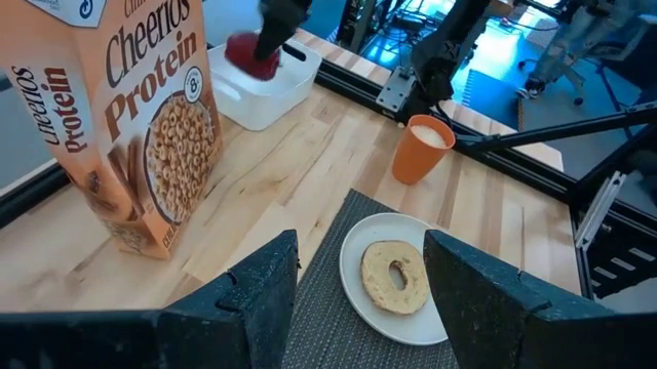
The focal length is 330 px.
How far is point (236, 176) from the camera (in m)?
0.496
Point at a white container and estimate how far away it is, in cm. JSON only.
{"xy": [254, 100], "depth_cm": 51.5}
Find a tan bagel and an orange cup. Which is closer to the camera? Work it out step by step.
Tan bagel: pixel (402, 301), depth ≈ 41.1 cm
Orange cup: pixel (418, 155), depth ≈ 52.0 cm
Compare the depths: 41.1 < 52.0
Closer: tan bagel
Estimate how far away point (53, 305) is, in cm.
33.1
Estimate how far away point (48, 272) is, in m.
0.349
